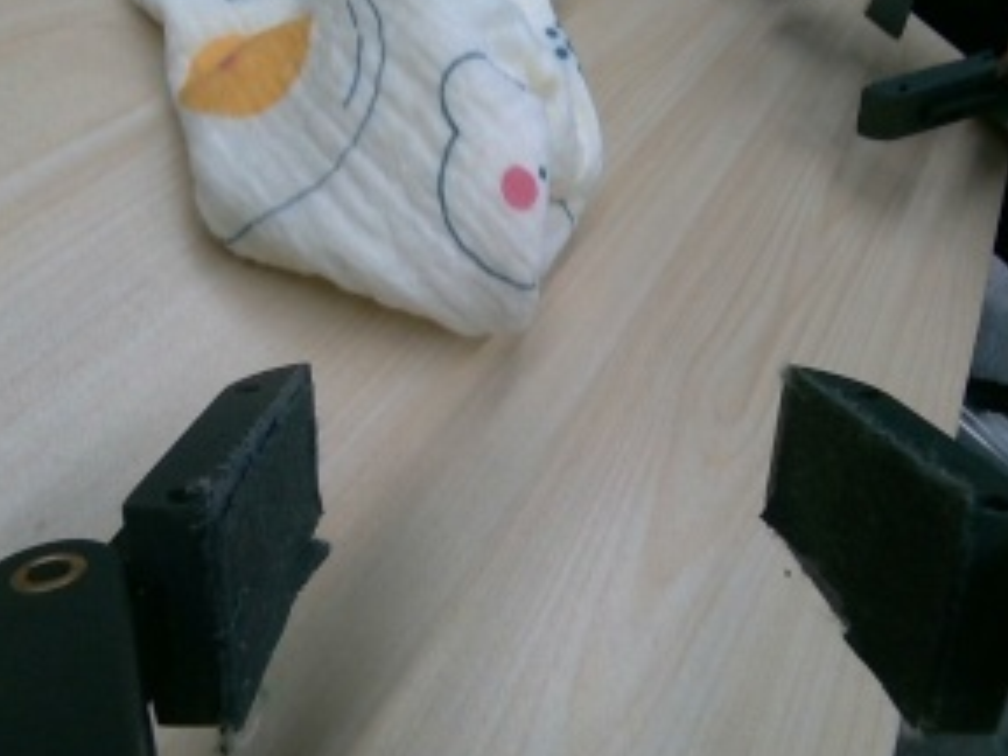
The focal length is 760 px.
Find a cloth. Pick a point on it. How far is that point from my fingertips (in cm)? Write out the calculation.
Where the fingertips would meet: at (544, 422), depth: about 11.4 cm
Cloth: at (393, 141), depth: about 15.1 cm
Forward = object depth - fingertip depth = 15.1 - 11.4 = 3.7 cm
Right of the fingertips: about -2.7 cm
Down from the fingertips: about -5.3 cm
Distance = sqrt(forward^2 + right^2 + down^2) = sqrt(3.7^2 + (-2.7)^2 + (-5.3)^2) = 7.0 cm
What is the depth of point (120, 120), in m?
0.172
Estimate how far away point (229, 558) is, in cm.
7.0
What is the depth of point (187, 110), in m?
0.162
